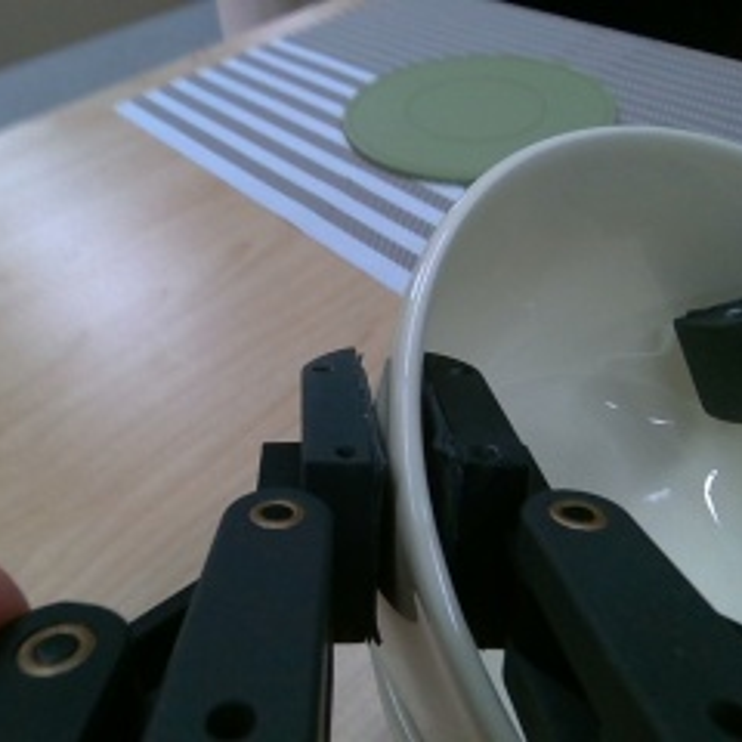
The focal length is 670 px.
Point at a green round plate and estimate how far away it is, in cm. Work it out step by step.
Position in the image: (477, 112)
Opposite edges: (344, 128), (615, 110)
Size in pixels = √((615 − 344)² + (128 − 110)²) = 272 px
Physical size ≈ 15.9 cm
Depth = focal length × physical size ÷ size in pixels = 670 × 15.9 ÷ 272 = 39.2 cm
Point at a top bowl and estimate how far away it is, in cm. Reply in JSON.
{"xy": [663, 233], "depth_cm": 13.7}
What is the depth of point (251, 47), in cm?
52.4
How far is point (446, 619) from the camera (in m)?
0.07
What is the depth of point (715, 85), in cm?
40.6
